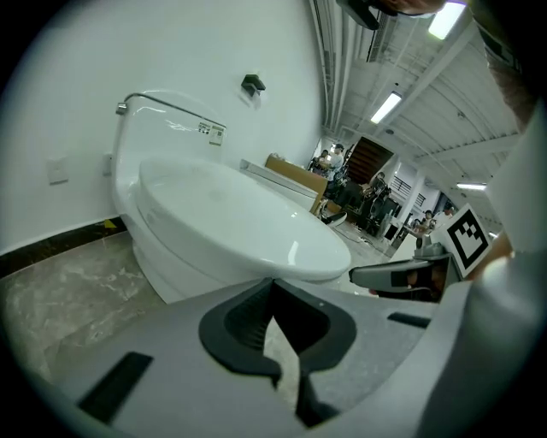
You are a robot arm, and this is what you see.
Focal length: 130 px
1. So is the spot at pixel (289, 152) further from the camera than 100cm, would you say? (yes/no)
yes
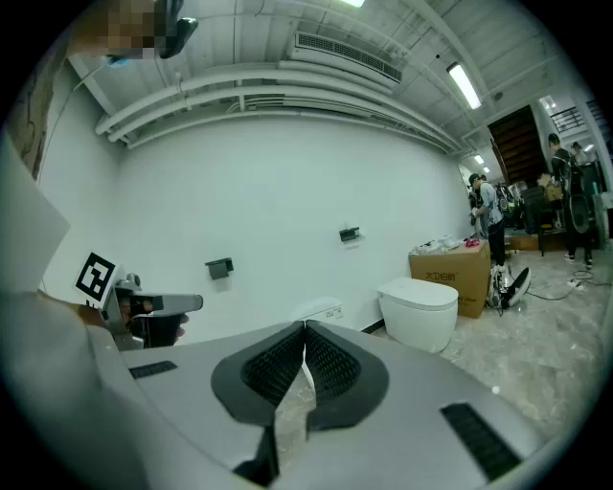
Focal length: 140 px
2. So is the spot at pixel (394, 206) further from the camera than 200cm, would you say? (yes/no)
no
